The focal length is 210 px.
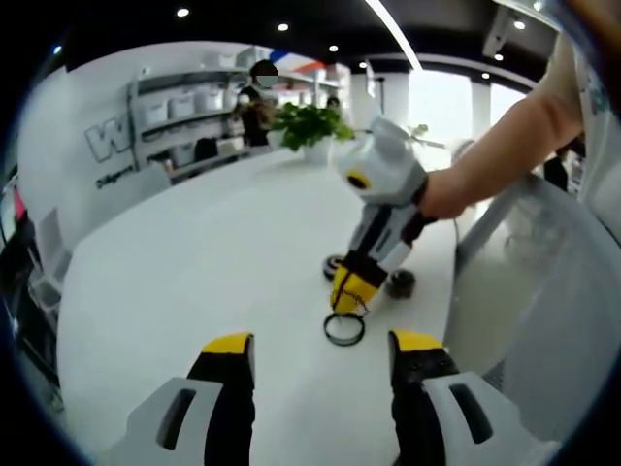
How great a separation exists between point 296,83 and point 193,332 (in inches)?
150.21

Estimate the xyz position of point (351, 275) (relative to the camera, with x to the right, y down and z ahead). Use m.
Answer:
(0.034, 0.037, 0.205)

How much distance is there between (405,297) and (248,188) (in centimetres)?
59.5

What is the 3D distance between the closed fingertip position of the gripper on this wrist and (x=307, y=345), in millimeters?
96

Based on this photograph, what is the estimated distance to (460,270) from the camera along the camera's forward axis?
0.31m

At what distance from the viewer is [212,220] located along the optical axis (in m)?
0.46

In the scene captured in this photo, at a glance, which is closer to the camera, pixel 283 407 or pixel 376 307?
pixel 283 407

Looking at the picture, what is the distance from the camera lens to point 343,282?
0.21 m

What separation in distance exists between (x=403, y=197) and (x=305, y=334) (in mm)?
173

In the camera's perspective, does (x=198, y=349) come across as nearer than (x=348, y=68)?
Yes

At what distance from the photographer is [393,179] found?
17.2 cm

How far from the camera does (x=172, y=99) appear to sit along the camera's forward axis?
126.0 cm

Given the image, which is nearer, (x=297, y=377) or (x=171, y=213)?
(x=297, y=377)

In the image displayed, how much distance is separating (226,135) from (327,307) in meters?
3.01

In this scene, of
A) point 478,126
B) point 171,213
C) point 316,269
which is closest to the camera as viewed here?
point 316,269

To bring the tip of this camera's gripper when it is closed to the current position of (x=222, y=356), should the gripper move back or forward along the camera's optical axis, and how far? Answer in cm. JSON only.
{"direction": "back", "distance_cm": 3.8}

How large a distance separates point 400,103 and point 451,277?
544.1 centimetres

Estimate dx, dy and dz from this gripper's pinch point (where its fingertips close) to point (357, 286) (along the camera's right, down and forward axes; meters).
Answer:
(0.035, -0.012, 0.078)

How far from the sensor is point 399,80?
3.75 m

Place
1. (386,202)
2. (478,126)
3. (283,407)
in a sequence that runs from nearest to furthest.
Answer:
(283,407) < (386,202) < (478,126)

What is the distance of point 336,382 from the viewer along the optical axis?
157 millimetres

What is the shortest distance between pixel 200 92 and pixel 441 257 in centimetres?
240.5

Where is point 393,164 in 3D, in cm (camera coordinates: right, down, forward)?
(6.9, -6.8, 17.1)

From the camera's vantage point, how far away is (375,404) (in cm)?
13.4

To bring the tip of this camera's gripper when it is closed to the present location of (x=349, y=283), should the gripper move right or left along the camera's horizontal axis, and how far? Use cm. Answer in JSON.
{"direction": "right", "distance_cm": 2.8}

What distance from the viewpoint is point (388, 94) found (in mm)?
4096

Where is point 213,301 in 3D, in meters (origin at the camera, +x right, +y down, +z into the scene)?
(-0.141, 0.085, 0.247)
